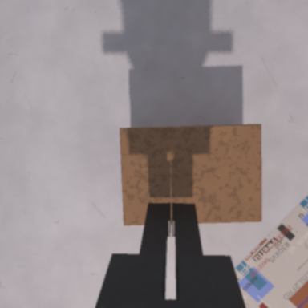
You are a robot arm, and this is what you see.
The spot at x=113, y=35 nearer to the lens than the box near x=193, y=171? No.
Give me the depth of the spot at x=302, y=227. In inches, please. 9.4 inches.
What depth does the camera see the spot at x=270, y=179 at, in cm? 23.7 centimetres.
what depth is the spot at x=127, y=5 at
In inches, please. 9.2 inches.
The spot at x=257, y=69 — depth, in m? 0.231 metres.
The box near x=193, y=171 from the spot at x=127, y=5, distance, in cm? 15.2 centimetres.
